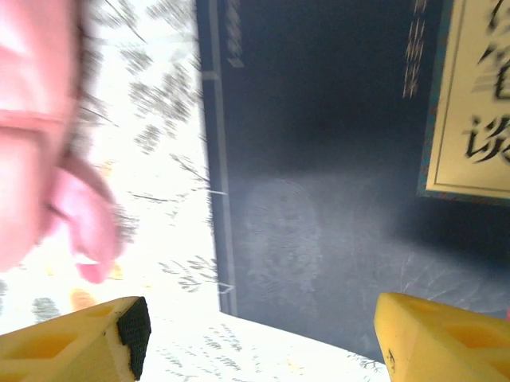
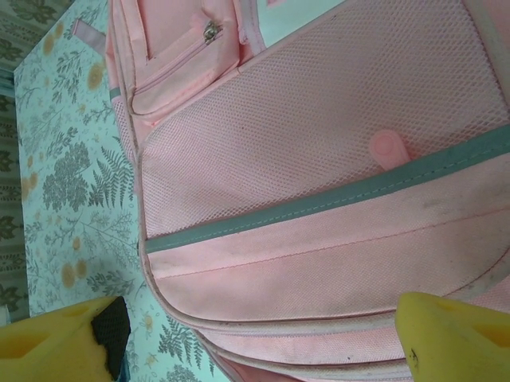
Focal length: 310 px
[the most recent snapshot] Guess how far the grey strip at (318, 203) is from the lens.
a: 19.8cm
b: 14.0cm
b
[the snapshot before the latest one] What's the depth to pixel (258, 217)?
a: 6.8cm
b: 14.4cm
b
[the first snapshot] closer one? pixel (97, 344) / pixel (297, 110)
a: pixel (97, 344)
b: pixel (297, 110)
a
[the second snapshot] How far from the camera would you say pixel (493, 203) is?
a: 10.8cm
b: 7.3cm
a
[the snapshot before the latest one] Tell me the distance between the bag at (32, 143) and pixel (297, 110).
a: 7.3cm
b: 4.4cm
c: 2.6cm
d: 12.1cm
d
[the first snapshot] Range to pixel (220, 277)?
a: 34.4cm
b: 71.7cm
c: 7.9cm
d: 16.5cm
d
